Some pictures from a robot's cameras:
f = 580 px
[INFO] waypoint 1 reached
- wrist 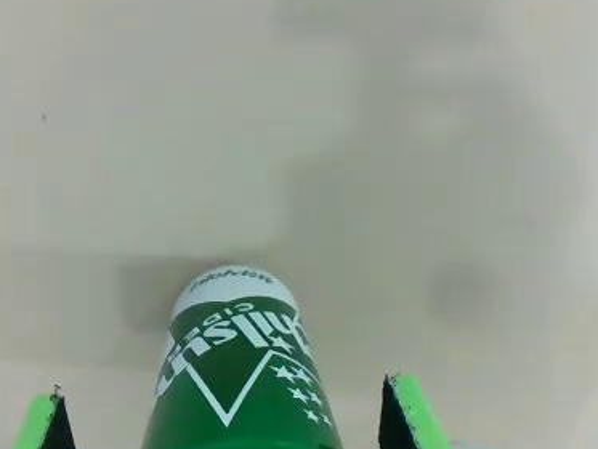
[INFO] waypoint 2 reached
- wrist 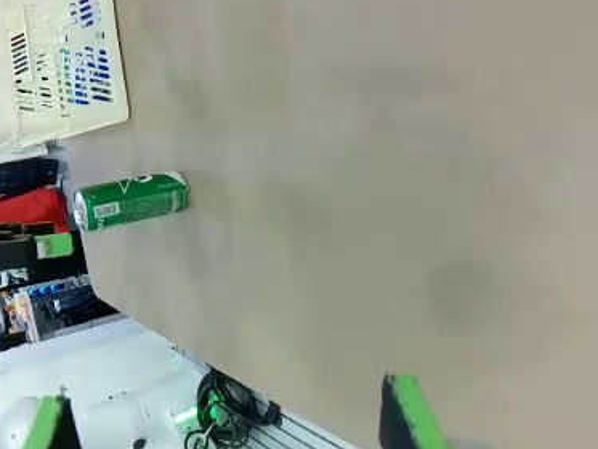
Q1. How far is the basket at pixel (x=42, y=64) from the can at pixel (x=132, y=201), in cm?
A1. The distance separating the basket at pixel (x=42, y=64) and the can at pixel (x=132, y=201) is roughly 25.4 cm.

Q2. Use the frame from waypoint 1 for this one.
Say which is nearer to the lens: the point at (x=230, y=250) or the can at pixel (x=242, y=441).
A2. For the point at (x=230, y=250) versus the can at pixel (x=242, y=441), closer to the camera is the can at pixel (x=242, y=441).

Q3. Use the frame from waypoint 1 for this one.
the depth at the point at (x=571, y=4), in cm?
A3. The distance from the camera to the point at (x=571, y=4) is 22.5 cm.

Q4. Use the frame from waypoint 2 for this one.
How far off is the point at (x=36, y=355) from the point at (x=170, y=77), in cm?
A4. From the point at (x=170, y=77) to the point at (x=36, y=355) it is 171.1 cm.

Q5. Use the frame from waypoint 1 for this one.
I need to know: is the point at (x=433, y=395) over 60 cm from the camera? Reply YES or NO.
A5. NO

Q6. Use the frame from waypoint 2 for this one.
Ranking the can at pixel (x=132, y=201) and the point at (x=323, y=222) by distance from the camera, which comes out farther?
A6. Of the can at pixel (x=132, y=201) and the point at (x=323, y=222), the one farther from the camera is the can at pixel (x=132, y=201).

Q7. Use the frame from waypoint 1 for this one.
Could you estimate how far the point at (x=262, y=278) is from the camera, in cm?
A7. The image puts the point at (x=262, y=278) at a depth of 19.2 cm.

